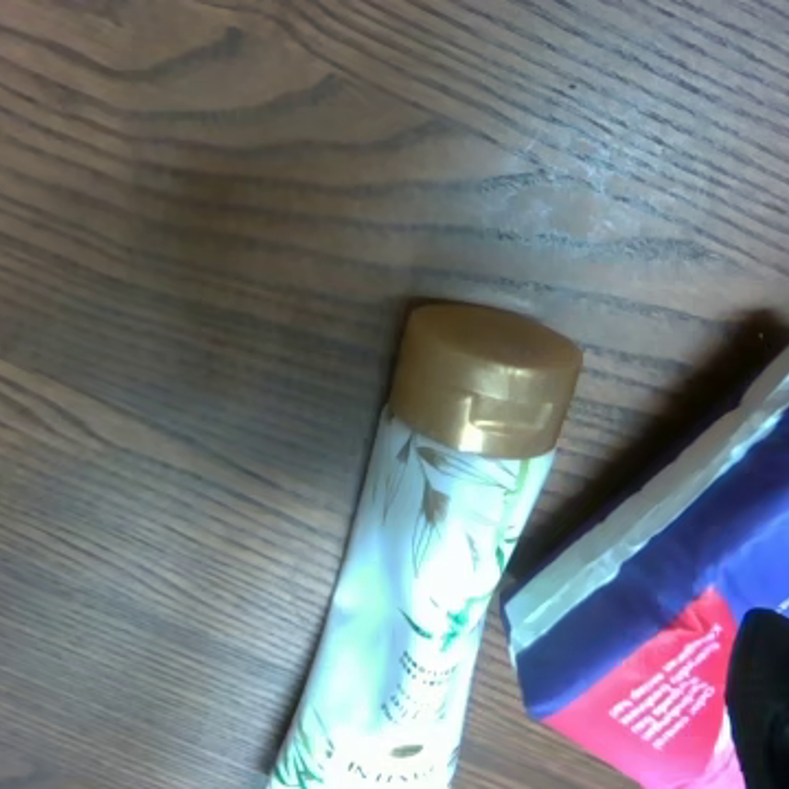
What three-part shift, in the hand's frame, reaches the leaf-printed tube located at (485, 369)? Approximately 3.5 cm right, 0.3 cm up and 8.6 cm forward.
